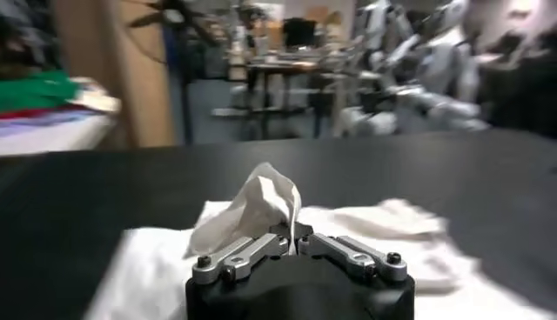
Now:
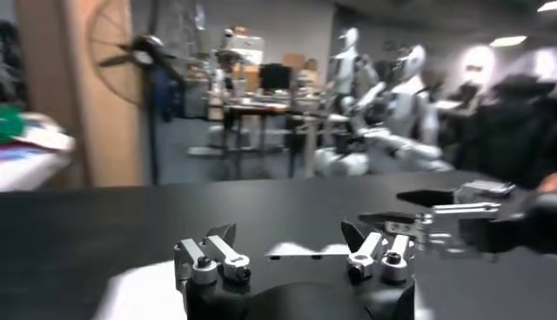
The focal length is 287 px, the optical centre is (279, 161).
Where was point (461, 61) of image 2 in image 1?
[504, 7]
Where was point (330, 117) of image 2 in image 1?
[361, 75]
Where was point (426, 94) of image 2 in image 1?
[466, 46]
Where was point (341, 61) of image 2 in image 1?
[371, 12]
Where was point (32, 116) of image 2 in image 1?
[80, 80]
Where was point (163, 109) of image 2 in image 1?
[183, 69]
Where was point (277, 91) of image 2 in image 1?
[300, 48]
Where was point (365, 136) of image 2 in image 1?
[397, 94]
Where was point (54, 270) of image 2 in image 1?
[140, 218]
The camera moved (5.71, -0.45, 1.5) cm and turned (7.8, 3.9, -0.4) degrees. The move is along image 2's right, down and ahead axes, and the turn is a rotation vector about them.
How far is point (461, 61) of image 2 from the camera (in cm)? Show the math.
Match in image 1: (504, 7)
Lens distortion: small
With the camera's turn undone = (504, 7) rotated by (-7.8, -3.9, 0.4) degrees = (463, 61)
Shift in x = 463 − 461 = 2 px, too small to triangulate
Depth ≈ 672.5 cm
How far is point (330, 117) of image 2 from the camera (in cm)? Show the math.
Match in image 1: (361, 75)
Lens distortion: small
With the camera's turn undone = (361, 75) rotated by (-7.8, -3.9, 0.4) degrees = (339, 118)
Shift in x = 339 − 330 = 9 px, too small to triangulate
Depth ≈ 172.2 cm
